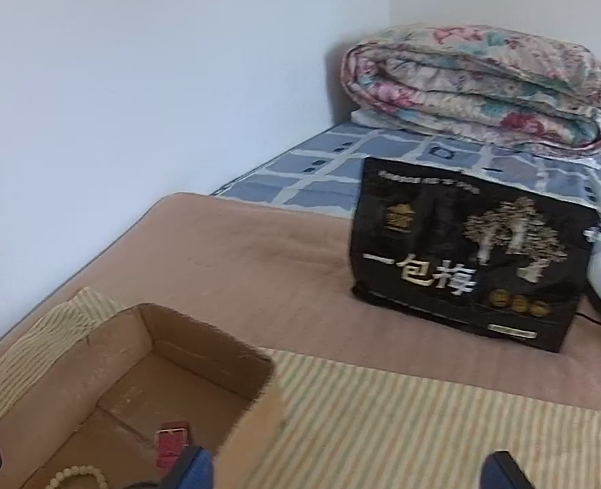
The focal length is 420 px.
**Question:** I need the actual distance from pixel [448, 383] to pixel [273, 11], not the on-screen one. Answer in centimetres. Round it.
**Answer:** roughly 85 centimetres

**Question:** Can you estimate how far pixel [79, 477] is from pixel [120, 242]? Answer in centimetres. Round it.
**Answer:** roughly 39 centimetres

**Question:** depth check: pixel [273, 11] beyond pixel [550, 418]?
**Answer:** yes

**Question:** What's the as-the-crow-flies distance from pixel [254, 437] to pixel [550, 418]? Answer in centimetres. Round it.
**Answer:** roughly 24 centimetres

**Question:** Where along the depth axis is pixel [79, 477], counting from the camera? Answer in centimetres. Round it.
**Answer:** roughly 27 centimetres

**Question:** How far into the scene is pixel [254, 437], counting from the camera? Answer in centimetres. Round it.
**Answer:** roughly 27 centimetres

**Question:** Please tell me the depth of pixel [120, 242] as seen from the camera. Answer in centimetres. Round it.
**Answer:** roughly 60 centimetres

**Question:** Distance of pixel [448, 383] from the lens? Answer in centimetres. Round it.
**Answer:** roughly 33 centimetres

